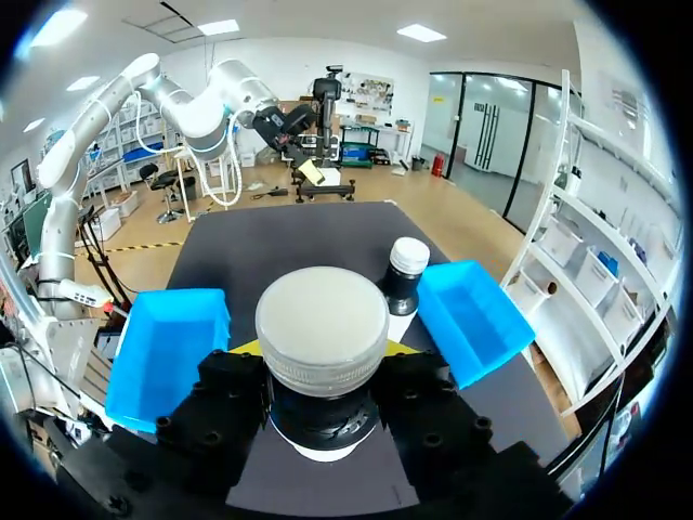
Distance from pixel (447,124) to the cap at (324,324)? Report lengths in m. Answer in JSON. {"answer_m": 4.91}
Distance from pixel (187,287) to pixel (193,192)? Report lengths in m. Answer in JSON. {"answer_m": 2.55}
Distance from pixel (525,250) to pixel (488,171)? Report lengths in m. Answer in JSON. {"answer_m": 2.69}
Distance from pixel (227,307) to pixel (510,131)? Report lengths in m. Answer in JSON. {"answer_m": 4.04}
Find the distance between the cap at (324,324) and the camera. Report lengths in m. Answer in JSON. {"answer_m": 0.07}
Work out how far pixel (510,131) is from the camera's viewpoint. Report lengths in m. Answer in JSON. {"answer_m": 2.36}
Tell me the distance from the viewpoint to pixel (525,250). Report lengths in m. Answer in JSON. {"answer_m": 1.11}
